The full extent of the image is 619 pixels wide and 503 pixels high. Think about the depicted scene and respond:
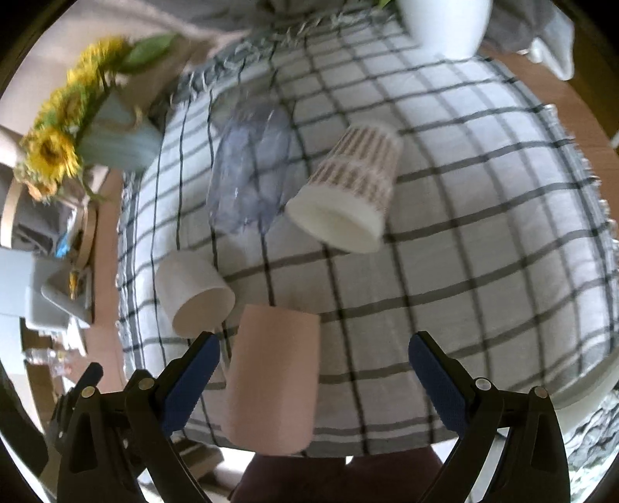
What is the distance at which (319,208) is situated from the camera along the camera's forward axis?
14.4 cm

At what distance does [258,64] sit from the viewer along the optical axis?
0.965ft

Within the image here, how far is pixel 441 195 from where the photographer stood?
182mm

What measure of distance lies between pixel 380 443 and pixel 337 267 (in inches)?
6.53

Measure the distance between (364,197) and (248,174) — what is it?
9.6cm

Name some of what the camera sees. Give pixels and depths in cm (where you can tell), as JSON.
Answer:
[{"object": "patterned paper cup", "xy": [348, 194], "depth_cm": 13.9}, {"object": "pink cup", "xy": [273, 377], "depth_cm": 14.2}, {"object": "clear plastic cup", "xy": [248, 174]}, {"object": "checked tablecloth", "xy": [464, 217], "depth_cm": 17.2}]

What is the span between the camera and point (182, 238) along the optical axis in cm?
26.6

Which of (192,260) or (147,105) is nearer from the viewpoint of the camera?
(192,260)

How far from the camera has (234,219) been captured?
0.200 meters

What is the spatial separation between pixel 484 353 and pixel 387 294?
101 millimetres

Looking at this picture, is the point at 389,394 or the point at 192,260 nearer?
the point at 389,394

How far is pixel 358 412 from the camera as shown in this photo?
0.569ft

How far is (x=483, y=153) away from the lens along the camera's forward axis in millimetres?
171

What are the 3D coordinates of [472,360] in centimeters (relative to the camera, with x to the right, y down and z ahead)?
(13.0, 7.7, 15.2)

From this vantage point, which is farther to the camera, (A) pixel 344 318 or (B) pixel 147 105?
(B) pixel 147 105

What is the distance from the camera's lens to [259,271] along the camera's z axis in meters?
0.224

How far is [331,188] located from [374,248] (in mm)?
53

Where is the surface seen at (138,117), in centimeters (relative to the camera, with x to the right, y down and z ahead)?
(-28.8, -24.5, 25.5)
